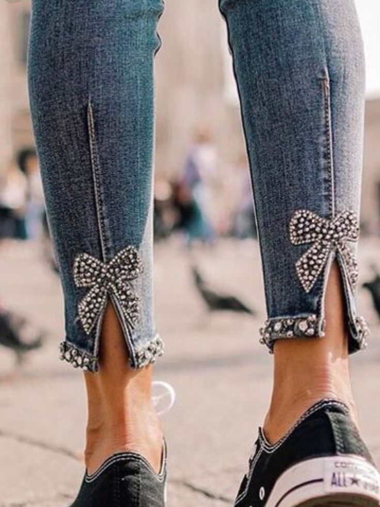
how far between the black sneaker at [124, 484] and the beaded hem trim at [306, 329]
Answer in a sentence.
The estimated distance from the beaded hem trim at [306, 329] to the black sneaker at [124, 484] is 0.21m.
